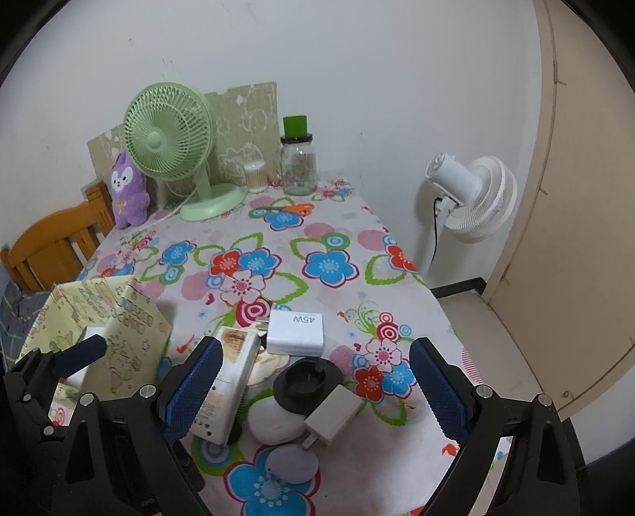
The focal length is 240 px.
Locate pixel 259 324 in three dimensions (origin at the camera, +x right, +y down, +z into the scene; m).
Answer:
(-0.063, 0.060, 0.268)

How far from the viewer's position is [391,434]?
0.180m

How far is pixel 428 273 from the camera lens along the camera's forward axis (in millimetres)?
1059

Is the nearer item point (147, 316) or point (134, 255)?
point (147, 316)

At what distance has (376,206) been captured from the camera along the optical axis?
30.27 inches

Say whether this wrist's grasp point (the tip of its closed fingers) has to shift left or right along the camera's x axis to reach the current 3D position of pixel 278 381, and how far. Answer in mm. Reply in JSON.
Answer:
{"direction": "left", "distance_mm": 36}

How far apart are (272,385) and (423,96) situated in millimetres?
792

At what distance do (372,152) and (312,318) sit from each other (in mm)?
585

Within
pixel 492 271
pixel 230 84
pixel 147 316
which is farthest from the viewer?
pixel 492 271

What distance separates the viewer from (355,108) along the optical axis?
0.552 m

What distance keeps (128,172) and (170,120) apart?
0.279m

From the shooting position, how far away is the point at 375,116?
572 millimetres

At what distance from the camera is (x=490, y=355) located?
0.932 metres

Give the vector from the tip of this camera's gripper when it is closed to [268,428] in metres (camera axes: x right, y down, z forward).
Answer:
(-0.041, 0.098, 0.047)

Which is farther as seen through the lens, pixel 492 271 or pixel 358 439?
pixel 492 271

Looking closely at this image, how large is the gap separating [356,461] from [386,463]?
0.027m

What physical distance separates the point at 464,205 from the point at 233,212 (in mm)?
619

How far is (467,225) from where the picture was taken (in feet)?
1.874

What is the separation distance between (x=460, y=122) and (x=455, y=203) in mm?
300

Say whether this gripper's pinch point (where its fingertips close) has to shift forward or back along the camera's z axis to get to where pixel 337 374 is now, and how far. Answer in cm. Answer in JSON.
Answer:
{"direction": "forward", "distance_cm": 9.6}

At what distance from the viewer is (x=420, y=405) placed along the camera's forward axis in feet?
0.648

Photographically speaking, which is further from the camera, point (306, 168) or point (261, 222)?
point (306, 168)

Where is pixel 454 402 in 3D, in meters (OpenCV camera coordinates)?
(0.048, 0.045, 0.065)

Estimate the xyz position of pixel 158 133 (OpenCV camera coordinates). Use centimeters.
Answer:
(-28.5, -25.1, 32.3)

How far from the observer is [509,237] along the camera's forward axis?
91.3cm

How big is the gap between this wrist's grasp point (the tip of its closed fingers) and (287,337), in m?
0.110

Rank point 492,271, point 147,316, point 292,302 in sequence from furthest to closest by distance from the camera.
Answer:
point 492,271
point 292,302
point 147,316
